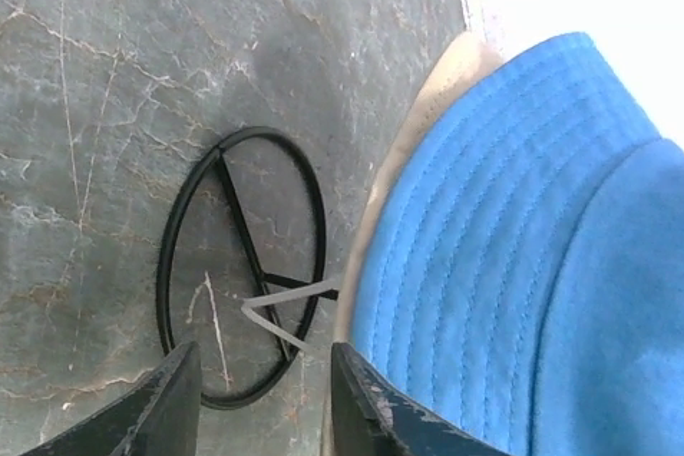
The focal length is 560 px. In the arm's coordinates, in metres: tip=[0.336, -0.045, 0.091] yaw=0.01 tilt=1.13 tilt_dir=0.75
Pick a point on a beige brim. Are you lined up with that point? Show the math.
Beige brim: at (469, 59)
Going straight down, the gripper lands at: (60, 309)
Offset right in the picture ≈ 0.087 m
Offset up in the picture ≈ 0.083 m
Picture right, in the arm's axes = (cos(yaw), sin(yaw)) = (cos(0.01), sin(0.01)) = (1.000, 0.010)
Picture up, in the arm's axes = (-sin(yaw), cos(yaw)) = (-0.010, 1.000)
Move = offset right × picture right + offset up × picture up = 0.087 × (1.000, 0.010) + 0.083 × (-0.010, 1.000) = (0.086, 0.084) m
Goal = tip + move = (0.336, -0.045) + (0.086, 0.084) = (0.422, 0.039) m
Length of the move = √(0.086² + 0.084²) = 0.120 m
Lined up (within 0.02 m)? 0.120 ≥ 0.02, so no
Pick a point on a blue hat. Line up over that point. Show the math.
Blue hat: at (539, 293)
Going straight down, the gripper lands at: (60, 309)
Offset right in the picture ≈ 0.053 m
Offset up in the picture ≈ 0.012 m
Picture right, in the arm's axes = (cos(yaw), sin(yaw)) = (cos(0.01), sin(0.01)) = (1.000, 0.010)
Picture up, in the arm's axes = (-sin(yaw), cos(yaw)) = (-0.010, 1.000)
Move = offset right × picture right + offset up × picture up = 0.053 × (1.000, 0.010) + 0.012 × (-0.010, 1.000) = (0.053, 0.013) m
Goal = tip + move = (0.336, -0.045) + (0.053, 0.013) = (0.389, -0.032) m
Length of the move = √(0.053² + 0.013²) = 0.055 m
Already lined up (within 0.02 m)? 0.055 ≥ 0.02, so no
